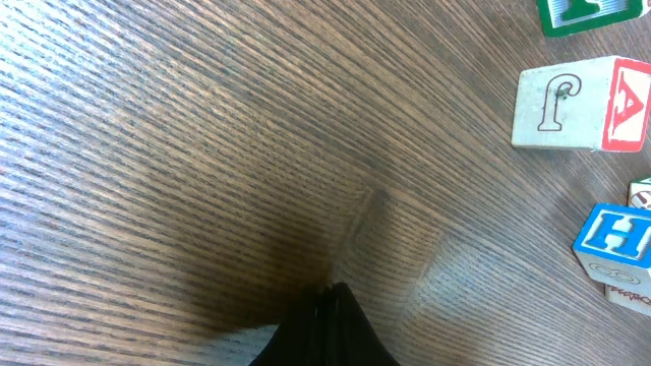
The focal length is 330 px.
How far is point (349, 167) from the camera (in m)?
0.100
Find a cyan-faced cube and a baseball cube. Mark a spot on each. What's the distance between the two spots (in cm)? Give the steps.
Cyan-faced cube: pixel (582, 103), depth ≈ 11.0 cm
Baseball cube: pixel (613, 240), depth ≈ 15.5 cm
Difference across the image ≈ 7.4 cm
Depth difference = 15.5 − 11.0 = 4.5 cm
Straight-line distance = √(difference across the image² + depth difference²) = √(7.4² + 4.5²) = 8.7 cm
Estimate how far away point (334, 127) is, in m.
0.096
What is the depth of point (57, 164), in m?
0.068
